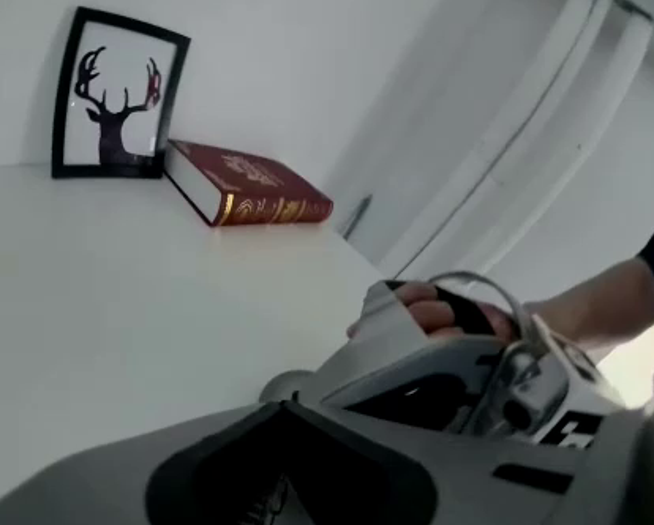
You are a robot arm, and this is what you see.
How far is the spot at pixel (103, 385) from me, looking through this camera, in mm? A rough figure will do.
~90 mm.
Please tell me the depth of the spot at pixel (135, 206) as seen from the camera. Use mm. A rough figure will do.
~208 mm.
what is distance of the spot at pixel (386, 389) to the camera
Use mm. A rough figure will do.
~91 mm.
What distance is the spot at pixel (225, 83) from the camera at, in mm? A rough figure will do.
~296 mm.
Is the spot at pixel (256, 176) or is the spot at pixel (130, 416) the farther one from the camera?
The spot at pixel (256, 176).
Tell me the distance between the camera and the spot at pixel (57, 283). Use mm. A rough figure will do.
~104 mm.
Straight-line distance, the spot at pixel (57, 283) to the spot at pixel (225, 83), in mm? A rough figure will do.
~353 mm.
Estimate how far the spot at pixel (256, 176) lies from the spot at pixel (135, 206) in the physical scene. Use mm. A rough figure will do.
~180 mm.
